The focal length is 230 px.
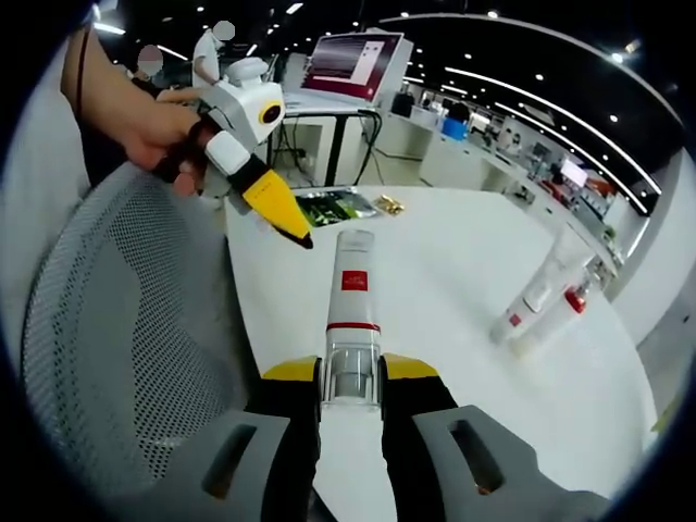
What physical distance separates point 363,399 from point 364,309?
47 mm

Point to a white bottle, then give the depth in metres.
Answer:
[353, 315], 0.116 metres

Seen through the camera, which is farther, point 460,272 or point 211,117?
point 460,272

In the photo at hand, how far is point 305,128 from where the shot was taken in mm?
1850

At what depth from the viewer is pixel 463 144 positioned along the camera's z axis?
8.213ft

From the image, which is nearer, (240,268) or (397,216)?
(240,268)

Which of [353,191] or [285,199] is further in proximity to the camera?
[353,191]

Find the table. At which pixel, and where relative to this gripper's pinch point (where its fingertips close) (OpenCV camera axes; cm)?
(457, 261), offset (19.2, -4.7, 27.7)

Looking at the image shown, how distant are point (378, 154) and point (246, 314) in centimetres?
363.6

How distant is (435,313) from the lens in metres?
0.30

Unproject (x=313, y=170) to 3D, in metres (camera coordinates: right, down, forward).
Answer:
(-0.323, -0.776, 1.935)

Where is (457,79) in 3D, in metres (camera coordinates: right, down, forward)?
(2.626, -4.343, 3.923)

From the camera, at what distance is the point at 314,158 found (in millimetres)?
1891

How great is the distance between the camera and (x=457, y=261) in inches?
15.92

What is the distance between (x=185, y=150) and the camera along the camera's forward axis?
5.40 inches

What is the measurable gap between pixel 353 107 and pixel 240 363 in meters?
0.53

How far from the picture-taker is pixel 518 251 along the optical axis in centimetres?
52.0

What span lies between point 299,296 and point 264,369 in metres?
0.10

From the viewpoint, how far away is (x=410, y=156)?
348.7cm
